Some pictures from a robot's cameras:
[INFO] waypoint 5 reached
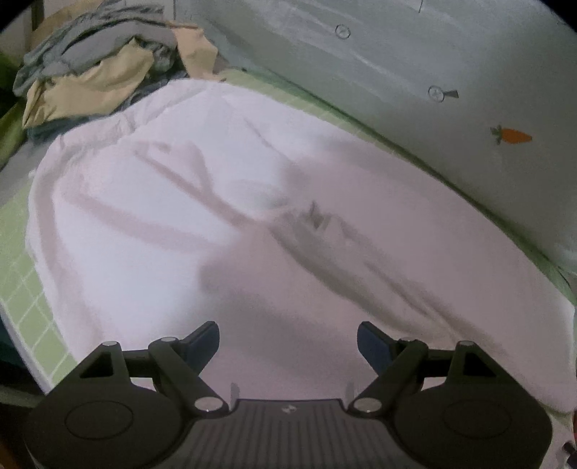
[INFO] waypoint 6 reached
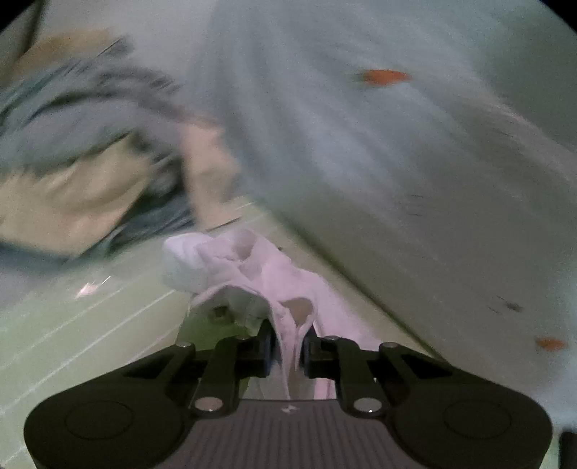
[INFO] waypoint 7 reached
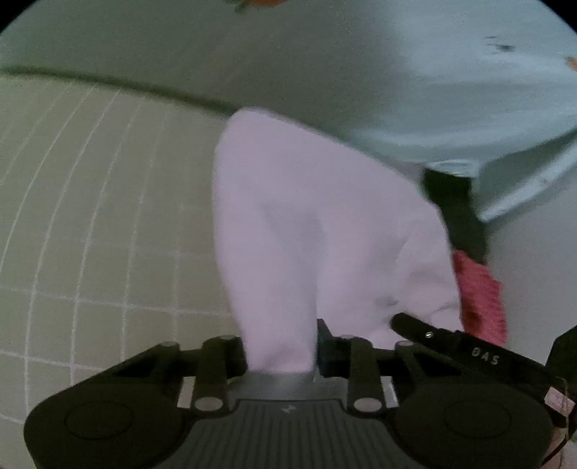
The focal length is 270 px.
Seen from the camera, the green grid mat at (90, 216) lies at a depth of 5.7 inches.
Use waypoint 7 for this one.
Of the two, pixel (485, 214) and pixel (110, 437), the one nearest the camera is pixel (110, 437).
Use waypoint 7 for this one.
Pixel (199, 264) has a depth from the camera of 7.0 inches.
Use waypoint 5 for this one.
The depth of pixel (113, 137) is 10.8 inches.
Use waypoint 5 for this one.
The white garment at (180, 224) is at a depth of 9.0 inches.
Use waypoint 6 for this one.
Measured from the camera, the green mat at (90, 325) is 7.9 inches away.
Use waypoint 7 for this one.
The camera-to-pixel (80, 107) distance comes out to 6.6 inches.
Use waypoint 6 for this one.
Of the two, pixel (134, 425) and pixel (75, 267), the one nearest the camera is pixel (134, 425).
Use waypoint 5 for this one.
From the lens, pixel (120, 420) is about 1.7 inches away.
